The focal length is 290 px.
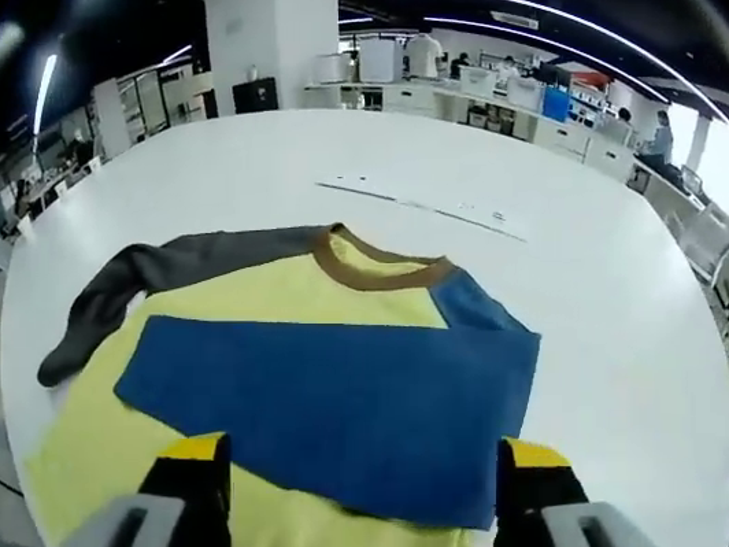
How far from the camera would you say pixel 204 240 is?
11.99 inches

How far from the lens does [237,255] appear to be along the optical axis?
0.281 meters

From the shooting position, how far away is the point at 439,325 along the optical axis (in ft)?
0.694

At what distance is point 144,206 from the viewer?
424 mm

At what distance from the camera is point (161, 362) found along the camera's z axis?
0.589 ft

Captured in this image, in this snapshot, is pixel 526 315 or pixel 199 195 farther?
pixel 199 195

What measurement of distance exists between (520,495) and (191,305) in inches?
10.57

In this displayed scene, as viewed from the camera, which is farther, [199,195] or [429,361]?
[199,195]

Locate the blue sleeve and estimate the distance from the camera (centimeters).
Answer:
(329, 395), 16.7 centimeters

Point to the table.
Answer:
[617,340]

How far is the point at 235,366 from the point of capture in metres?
0.181

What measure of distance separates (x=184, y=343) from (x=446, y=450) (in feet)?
0.674

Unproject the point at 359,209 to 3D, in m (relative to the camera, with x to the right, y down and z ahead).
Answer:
(-0.006, -0.080, 0.352)

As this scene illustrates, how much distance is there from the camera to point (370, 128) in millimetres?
683

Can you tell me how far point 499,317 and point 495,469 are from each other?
122 millimetres

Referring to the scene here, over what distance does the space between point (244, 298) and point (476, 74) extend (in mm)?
2168

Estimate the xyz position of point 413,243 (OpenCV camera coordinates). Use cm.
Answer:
(5.1, -3.2, 29.8)

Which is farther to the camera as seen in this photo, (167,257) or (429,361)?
(167,257)

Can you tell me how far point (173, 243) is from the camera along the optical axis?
11.66 inches
